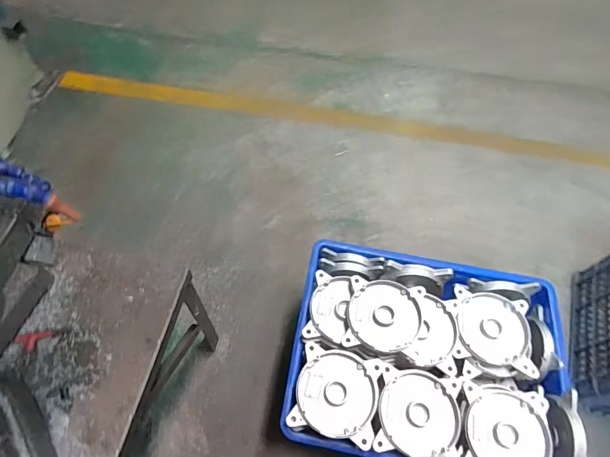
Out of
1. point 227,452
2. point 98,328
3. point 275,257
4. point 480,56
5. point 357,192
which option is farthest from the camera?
point 480,56

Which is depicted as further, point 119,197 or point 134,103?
point 134,103

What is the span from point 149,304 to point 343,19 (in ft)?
5.440

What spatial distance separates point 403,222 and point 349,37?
38.17 inches

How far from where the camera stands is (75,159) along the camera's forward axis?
1366 millimetres

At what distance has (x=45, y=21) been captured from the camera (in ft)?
6.071

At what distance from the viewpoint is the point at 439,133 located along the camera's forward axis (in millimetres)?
1556

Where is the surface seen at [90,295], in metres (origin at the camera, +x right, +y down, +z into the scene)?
(-0.367, 0.115, 0.652)

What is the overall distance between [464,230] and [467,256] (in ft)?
0.291

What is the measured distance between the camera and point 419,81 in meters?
1.683

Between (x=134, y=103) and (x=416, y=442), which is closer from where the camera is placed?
(x=416, y=442)

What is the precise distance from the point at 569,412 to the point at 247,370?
2.371 ft

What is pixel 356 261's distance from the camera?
2.968ft

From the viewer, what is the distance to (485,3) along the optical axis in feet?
6.014

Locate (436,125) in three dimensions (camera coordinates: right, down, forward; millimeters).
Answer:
(523, -411, 1568)

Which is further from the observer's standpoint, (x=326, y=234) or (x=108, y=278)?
(x=326, y=234)

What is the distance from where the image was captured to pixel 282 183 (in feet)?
4.532

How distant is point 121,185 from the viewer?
134.7 centimetres

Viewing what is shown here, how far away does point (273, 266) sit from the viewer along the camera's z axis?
3.973 ft

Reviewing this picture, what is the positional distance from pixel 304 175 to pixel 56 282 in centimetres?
89.6

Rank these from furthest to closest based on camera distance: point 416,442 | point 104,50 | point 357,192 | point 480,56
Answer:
point 480,56, point 104,50, point 357,192, point 416,442

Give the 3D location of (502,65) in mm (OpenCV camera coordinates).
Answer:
(918, -759, 1846)

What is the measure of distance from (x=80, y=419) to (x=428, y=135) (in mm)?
1455
